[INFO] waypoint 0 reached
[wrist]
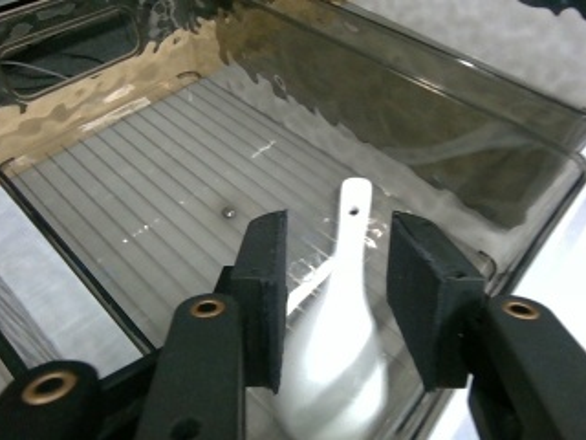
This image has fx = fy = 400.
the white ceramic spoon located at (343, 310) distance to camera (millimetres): 171
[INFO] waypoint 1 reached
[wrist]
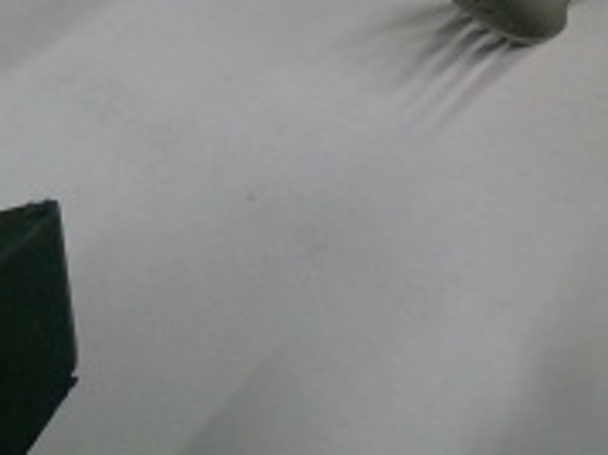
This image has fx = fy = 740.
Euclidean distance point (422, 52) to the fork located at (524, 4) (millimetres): 38
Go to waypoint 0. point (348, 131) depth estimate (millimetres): 240
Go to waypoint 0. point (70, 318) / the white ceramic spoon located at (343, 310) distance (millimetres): 126
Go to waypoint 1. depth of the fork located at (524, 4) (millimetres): 202
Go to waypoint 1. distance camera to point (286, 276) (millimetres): 147
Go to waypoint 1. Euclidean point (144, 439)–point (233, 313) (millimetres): 27
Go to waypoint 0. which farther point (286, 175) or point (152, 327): point (286, 175)
